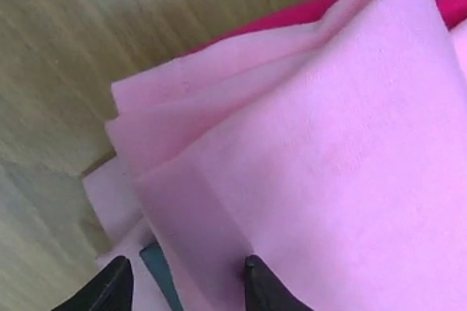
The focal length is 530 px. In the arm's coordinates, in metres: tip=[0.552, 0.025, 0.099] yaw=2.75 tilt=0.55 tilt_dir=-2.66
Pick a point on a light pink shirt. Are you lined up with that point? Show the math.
Light pink shirt: pixel (351, 169)
Spot straight below the gripper: (183, 262)
Gap right in the image ~ 0.045 m
Gap up in the image ~ 0.026 m
Image right, in the arm's axes = (cos(yaw), sin(yaw)) = (cos(2.75), sin(2.75)) = (-0.924, 0.382)
Image up, in the arm's axes = (-sin(yaw), cos(yaw)) = (-0.382, -0.924)
Move = gap right * image right + gap up * image up = 0.045 * (-0.924, 0.382) + 0.026 * (-0.382, -0.924) = (-0.052, -0.007) m
New position = tip + move = (0.552, 0.025) + (-0.052, -0.007) = (0.500, 0.018) m
Length of the move = sqrt((-0.052)**2 + (-0.007)**2) = 0.052 m
Lined up (within 0.02 m)? 0.052 >= 0.02, so no
